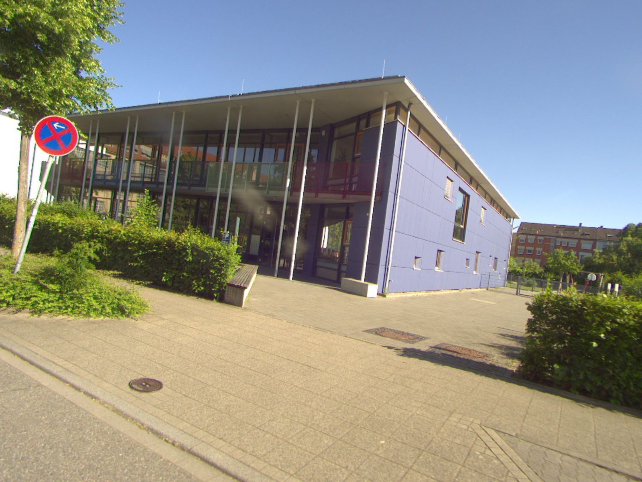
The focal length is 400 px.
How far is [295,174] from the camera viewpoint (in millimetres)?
16355

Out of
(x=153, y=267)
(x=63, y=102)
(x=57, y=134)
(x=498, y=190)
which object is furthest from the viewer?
(x=498, y=190)

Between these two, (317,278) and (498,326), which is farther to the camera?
(317,278)

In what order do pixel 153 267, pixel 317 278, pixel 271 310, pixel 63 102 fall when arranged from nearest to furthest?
pixel 63 102
pixel 271 310
pixel 153 267
pixel 317 278

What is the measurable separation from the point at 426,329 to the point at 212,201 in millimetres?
16281

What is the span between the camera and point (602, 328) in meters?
4.64

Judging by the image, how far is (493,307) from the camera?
15627 mm

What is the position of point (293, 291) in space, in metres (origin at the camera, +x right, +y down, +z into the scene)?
(-0.83, 1.46, 11.92)

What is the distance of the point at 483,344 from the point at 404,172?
851cm

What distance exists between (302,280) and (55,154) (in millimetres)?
10558

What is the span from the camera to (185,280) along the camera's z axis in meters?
8.82

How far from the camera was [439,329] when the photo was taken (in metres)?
8.57

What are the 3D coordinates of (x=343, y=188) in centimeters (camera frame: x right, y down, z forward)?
(87, -191, 1506)

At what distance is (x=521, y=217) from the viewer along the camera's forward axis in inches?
1511

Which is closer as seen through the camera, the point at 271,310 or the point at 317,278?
the point at 271,310

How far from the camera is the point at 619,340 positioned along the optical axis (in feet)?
15.1

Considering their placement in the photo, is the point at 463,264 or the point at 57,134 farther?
the point at 463,264

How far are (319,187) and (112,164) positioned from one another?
1358 cm

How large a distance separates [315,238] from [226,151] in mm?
7604

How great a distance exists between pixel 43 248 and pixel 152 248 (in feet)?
17.6

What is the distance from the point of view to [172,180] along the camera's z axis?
68.1ft

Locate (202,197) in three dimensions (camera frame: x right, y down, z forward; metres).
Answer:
(-6.56, -2.33, 22.41)

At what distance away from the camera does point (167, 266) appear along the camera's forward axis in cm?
936
